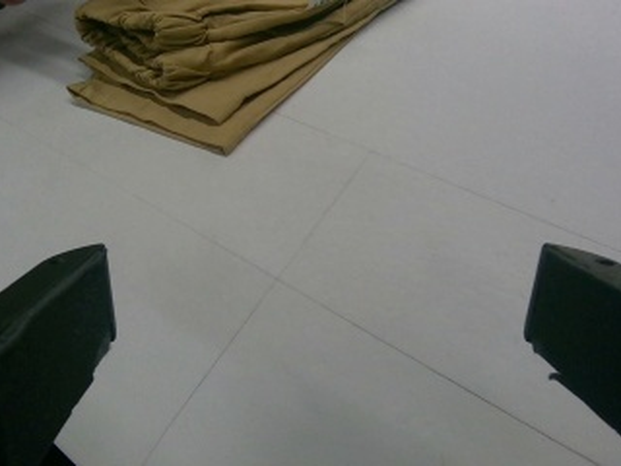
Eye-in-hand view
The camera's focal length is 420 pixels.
Taking the spot at <94, 327> as the reference, how far behind it is the trousers @ <208, 59> in depth? In millimeters, please.
179 millimetres
Compute the depth of the spot at <476, 202> in camera coordinates. In millimeters, please.
221 millimetres
Give me the direct distance from the trousers @ <208, 59> to the spot at <392, 105>. In millimeters, please.
117 millimetres
how far away is the spot at <101, 208> from the camera in this shot
In millimeters, please.
226 millimetres
I need to know which of the spot at <490, 418> and the spot at <99, 241> is farther from the camera.
the spot at <99, 241>
What's the camera depth reading for the spot at <513, 367>? In millimeters, please.
177 millimetres
